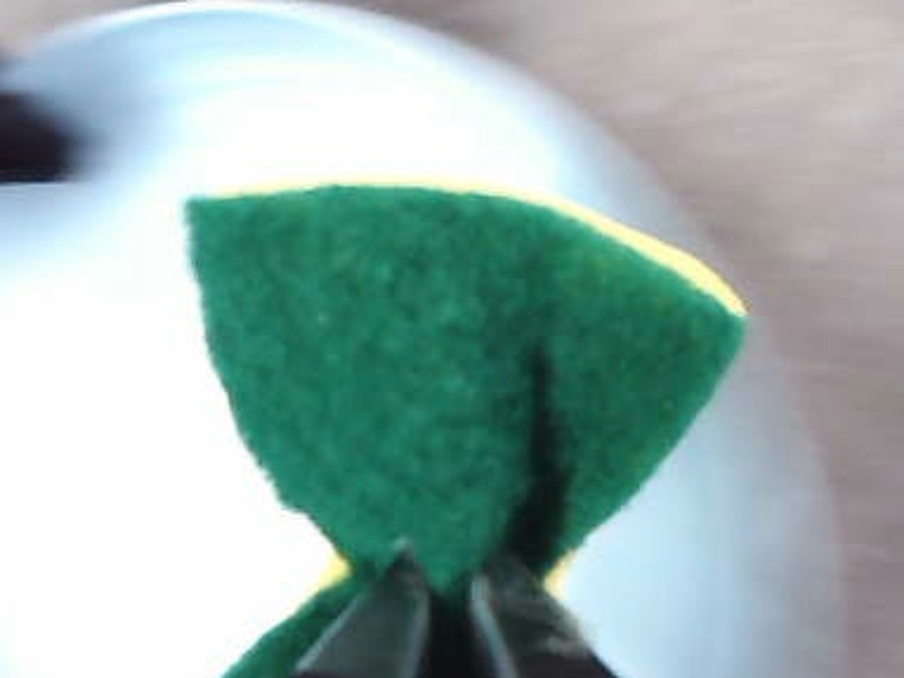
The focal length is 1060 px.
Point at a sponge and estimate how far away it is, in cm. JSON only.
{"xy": [461, 372], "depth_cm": 12.7}
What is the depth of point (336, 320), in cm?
13.1
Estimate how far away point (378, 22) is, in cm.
33.4
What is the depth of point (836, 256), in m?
0.292
